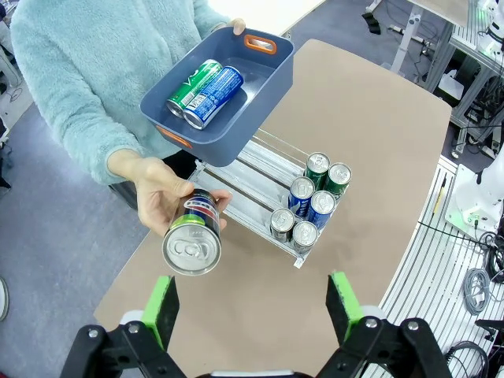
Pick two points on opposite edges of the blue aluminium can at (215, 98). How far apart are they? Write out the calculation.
Actual size ≈ 5.0 cm
Endpoints: (203, 88), (223, 105)
Size in pixels = sqrt((223 - 203)^2 + (105 - 88)^2) = 26 px
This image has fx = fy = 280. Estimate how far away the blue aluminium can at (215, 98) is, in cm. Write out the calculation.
Distance = focal length * actual size / size in pixels = 280 * 5.0 / 26 = 53.8 cm
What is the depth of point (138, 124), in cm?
59.4
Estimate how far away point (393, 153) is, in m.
0.753
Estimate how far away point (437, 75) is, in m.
1.536
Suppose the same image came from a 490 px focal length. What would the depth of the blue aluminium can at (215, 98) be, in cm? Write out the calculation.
Distance = focal length * actual size / size in pixels = 490 * 5.0 / 26 = 94.2 cm
